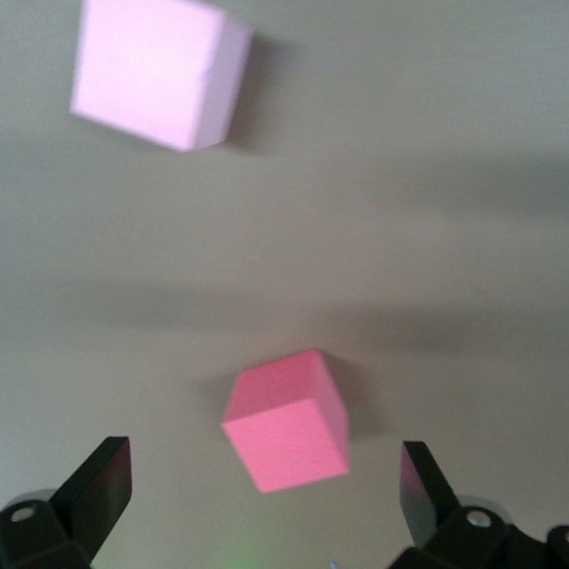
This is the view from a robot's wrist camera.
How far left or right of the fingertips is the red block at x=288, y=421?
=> Right: 0.6 centimetres.
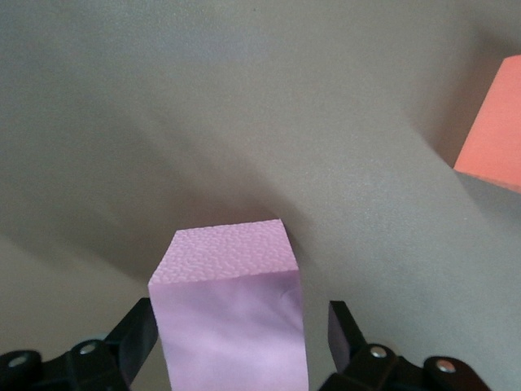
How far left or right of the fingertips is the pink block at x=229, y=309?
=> Left: 0.3 centimetres.
